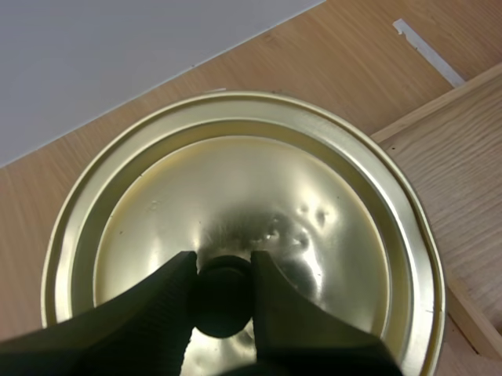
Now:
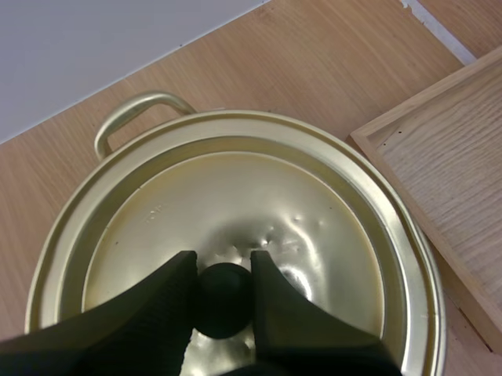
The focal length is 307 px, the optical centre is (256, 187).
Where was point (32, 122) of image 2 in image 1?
[56, 134]
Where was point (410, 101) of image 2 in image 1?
[402, 120]
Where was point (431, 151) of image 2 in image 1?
[422, 166]
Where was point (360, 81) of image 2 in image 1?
[357, 100]
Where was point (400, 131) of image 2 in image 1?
[393, 147]
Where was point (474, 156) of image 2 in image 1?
[462, 171]
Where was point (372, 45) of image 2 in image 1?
[369, 68]
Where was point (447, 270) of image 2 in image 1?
hidden
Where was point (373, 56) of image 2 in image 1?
[370, 77]
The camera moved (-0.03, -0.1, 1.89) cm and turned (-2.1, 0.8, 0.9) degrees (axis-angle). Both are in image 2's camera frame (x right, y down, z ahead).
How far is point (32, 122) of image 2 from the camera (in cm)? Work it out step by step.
Same point in image 1: (56, 134)
Lens distortion: small
Without the rotation = (56, 134) rotated by (2.1, -0.8, -0.9) degrees = (48, 125)
Parallax in x = 48 - 32 = 16 px
Pixels from centre = 48 - 256 = -208 px
Depth = (focal length * move right - pixels from centre * move ahead) / parallax = (307 * (-0.03) - (-208) * 1.89) / 16 = (-9.21 - (-393.12)) / 16 = 383.91 / 16 = 24.0 cm
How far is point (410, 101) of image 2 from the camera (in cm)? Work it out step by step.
Same point in image 1: (402, 120)
Lens distortion: small
Without the rotation = (402, 120) rotated by (2.1, -0.8, -0.9) degrees = (397, 106)
Parallax in x = 397 - 410 = -13 px
Pixels from centre = 397 - 256 = 141 px
Depth = (focal length * move right - pixels from centre * move ahead) / parallax = (307 * (-0.03) - 141 * 1.89) / (-13) = (-9.21 - 266.49) / (-13) = -275.7 / (-13) = 21.2 cm
